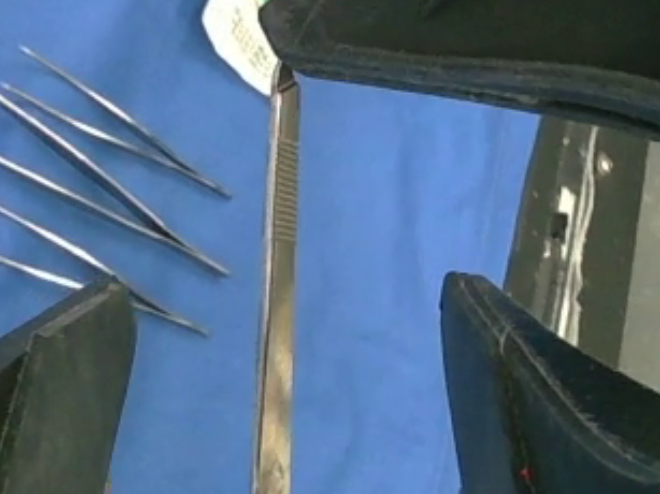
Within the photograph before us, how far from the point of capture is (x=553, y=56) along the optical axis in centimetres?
13.5

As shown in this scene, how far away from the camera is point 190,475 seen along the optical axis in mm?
322

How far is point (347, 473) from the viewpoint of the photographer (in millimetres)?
371

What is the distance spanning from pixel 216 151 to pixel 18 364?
0.802 feet

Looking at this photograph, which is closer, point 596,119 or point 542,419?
point 542,419

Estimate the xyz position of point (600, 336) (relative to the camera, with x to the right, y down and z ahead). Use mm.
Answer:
(160, 52, 503)

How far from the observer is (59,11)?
296 millimetres

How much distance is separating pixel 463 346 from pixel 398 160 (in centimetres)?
28.1

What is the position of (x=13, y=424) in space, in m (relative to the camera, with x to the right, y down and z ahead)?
(-0.034, 0.019, 0.091)

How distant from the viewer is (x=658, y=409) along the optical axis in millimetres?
87

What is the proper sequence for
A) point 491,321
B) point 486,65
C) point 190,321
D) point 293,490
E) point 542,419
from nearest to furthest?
point 542,419, point 491,321, point 486,65, point 190,321, point 293,490

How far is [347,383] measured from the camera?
14.75 inches

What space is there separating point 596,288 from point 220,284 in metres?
0.263

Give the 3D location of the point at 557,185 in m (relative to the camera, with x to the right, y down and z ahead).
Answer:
(0.132, -0.036, 0.488)

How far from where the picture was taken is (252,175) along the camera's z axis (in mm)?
349

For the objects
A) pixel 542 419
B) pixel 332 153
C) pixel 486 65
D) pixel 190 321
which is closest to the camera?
pixel 542 419

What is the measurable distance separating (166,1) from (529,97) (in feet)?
0.701

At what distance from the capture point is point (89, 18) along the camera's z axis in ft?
0.991

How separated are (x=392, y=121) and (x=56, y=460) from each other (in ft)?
1.031

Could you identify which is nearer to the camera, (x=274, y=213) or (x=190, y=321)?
(x=274, y=213)

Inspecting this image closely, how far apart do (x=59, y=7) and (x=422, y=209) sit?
195mm

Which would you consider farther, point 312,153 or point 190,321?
point 312,153

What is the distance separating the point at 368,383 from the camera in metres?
0.382
